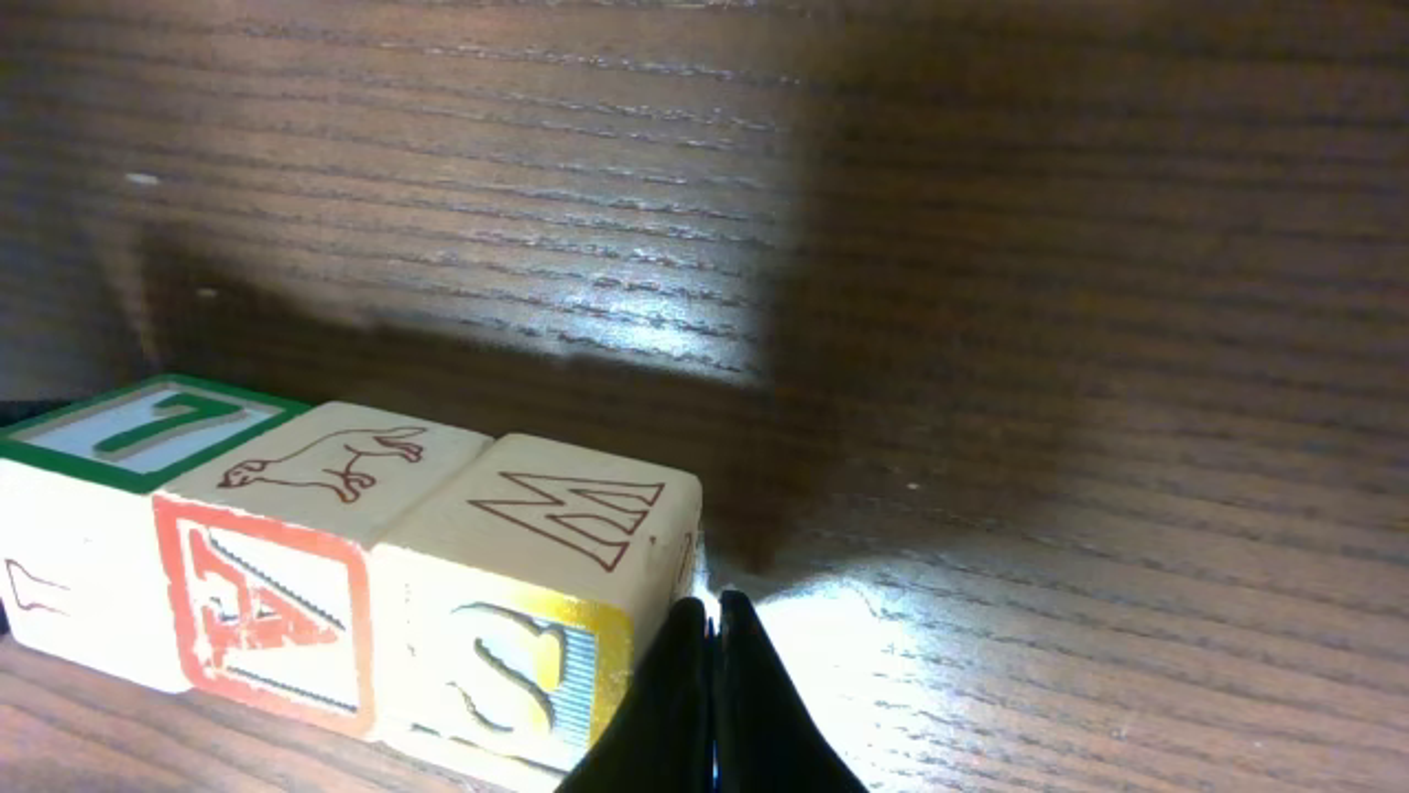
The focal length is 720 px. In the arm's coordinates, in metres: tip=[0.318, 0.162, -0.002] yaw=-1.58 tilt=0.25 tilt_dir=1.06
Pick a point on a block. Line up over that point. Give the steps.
Block: pixel (91, 454)
Where the gripper would land: (713, 609)
Offset right in the picture: about -0.076 m
Offset up in the picture: about 0.027 m
Picture right, in the arm's axes = (cos(yaw), sin(yaw)) = (cos(-1.58), sin(-1.58)) = (-0.009, -1.000)
Picture up, in the arm's axes = (-sin(yaw), cos(yaw)) = (1.000, -0.009)
Move = offset right * picture right + offset up * picture up = -0.076 * (-0.009, -1.000) + 0.027 * (1.000, -0.009) = (0.028, 0.076) m
New position = tip + move = (0.318, 0.162) + (0.028, 0.076) = (0.346, 0.238) m
Distance to move = sqrt(0.028^2 + 0.076^2) = 0.081 m
Lined up to begin with (within 0.02 m)? 0.081 >= 0.02, so no
